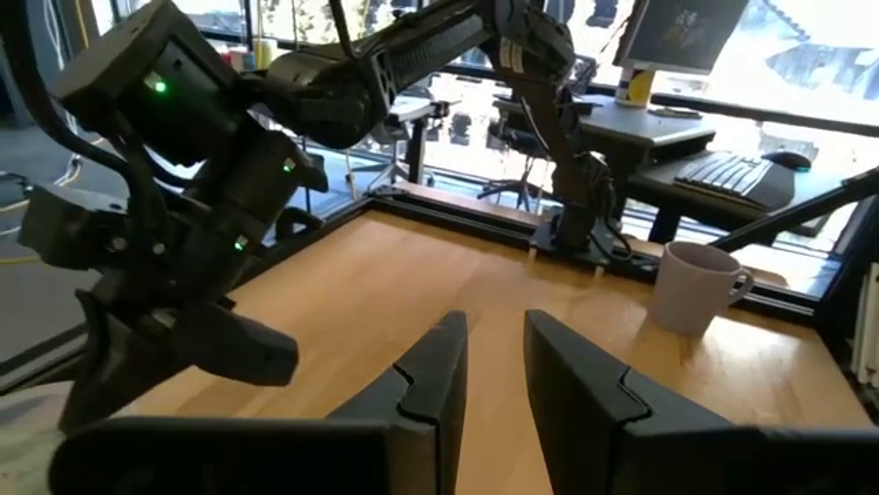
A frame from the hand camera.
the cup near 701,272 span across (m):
0.106
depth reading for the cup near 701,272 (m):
0.529
